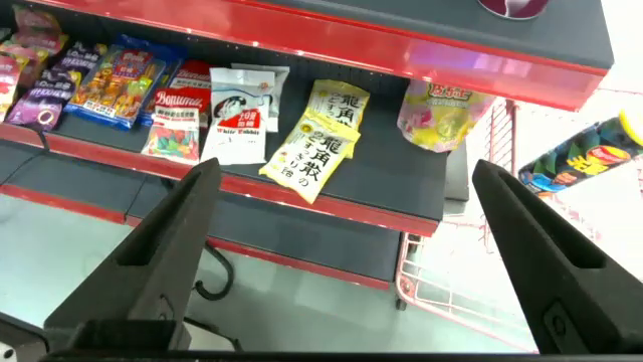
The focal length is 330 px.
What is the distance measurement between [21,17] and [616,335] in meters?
1.203

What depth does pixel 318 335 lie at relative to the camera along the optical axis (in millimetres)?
1035

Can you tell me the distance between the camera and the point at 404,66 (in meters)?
0.305

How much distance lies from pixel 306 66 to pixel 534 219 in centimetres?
74.0

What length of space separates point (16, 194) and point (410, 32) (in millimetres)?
1401

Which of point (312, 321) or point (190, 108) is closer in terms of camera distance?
point (190, 108)

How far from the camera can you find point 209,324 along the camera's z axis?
104.2 cm

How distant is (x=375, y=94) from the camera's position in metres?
0.780

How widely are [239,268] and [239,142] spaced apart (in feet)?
1.841

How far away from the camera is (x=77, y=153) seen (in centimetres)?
73.7

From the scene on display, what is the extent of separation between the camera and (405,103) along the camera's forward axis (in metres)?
0.699

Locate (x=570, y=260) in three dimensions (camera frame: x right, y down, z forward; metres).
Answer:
(0.063, 0.019, 0.081)

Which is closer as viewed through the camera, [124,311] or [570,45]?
[124,311]

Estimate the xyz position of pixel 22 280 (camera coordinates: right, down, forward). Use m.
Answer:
(-0.967, 0.318, 1.076)

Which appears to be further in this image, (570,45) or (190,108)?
(190,108)

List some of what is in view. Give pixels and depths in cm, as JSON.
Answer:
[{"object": "colourful can", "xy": [589, 160], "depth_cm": 45.6}]

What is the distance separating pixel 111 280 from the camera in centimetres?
7.1

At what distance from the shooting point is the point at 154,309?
0.243 ft
